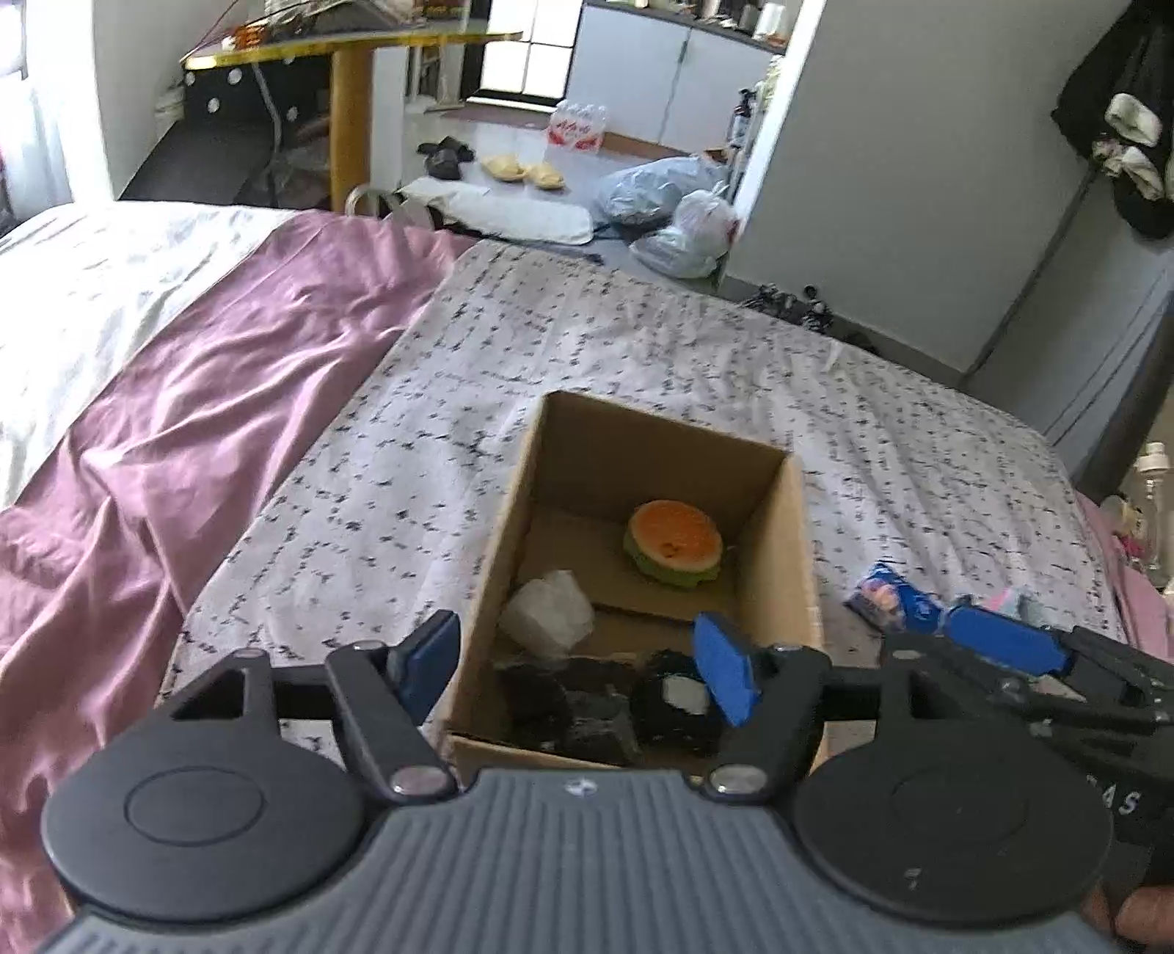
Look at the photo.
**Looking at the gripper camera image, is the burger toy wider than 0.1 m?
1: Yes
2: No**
2

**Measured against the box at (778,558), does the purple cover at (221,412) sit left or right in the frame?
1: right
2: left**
2

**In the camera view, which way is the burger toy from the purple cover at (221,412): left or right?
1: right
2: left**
1

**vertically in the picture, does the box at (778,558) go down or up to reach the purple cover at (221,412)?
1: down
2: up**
2

